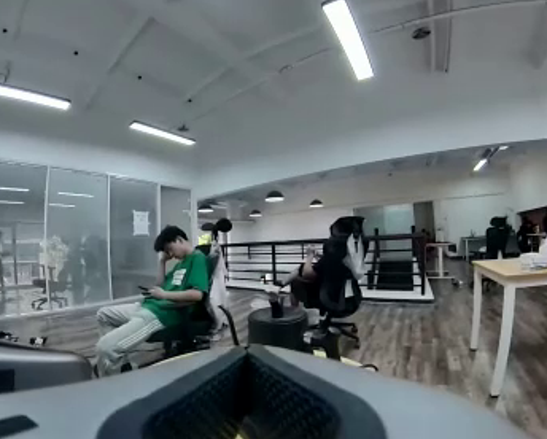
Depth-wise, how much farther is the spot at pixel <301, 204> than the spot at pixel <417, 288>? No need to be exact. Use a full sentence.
The additional distance from the camera to the spot at pixel <301, 204>, beyond the spot at pixel <417, 288>, is 2.2 m.

